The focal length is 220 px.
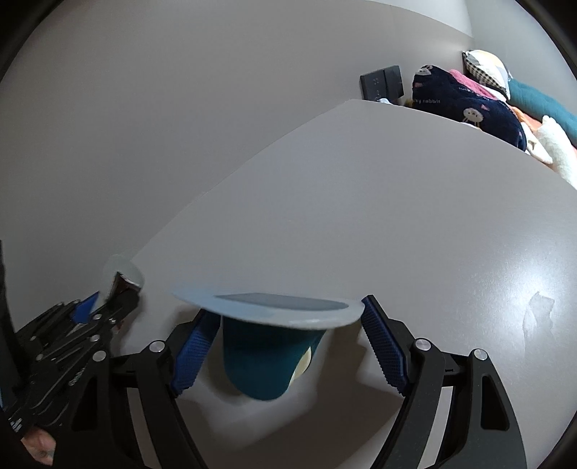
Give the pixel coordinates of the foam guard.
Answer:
(121, 271)

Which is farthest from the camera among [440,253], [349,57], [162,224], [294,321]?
[349,57]

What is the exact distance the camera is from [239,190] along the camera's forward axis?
0.778 ft

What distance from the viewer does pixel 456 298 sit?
104 millimetres

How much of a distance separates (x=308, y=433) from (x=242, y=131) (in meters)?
0.302

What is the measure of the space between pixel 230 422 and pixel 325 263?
0.123 meters

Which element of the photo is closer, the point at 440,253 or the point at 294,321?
the point at 294,321

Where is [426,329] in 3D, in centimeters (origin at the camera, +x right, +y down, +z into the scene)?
(7.8, 4.9, 10.1)

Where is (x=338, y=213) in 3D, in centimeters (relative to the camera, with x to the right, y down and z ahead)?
(3.9, -2.4, 17.3)

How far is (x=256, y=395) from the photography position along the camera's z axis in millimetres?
81

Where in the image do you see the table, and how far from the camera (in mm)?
(397,224), 150 mm

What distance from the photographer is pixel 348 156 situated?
0.716 ft

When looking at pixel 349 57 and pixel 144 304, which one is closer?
pixel 144 304

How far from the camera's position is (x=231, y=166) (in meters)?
0.268

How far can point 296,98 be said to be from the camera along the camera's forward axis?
0.271 metres

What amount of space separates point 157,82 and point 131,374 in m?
0.246

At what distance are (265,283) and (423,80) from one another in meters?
0.537

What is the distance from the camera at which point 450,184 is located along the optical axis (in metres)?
0.155

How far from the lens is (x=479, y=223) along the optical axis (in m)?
0.125

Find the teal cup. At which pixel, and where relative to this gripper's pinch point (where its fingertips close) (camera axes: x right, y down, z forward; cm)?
(260, 364), offset (-1.4, 1.6, -4.5)
